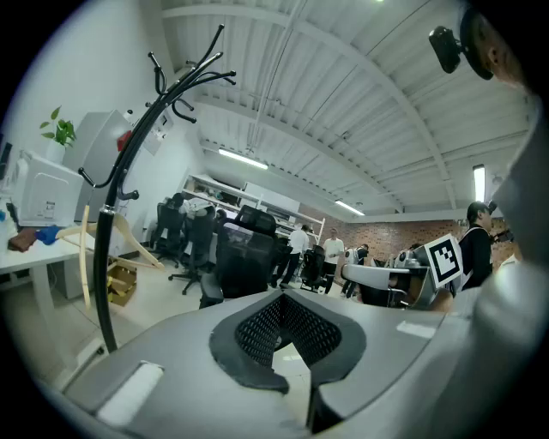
Q1. closer to camera: the point at (375, 232) or the point at (339, 115)?
A1. The point at (339, 115).

Q2. Is the point at (303, 146) at less than 300 centimetres from the camera?
A2. Yes.

Q3. Tell me if the point at (296, 117) is nearer to the camera than 370 centimetres.
A3. Yes.

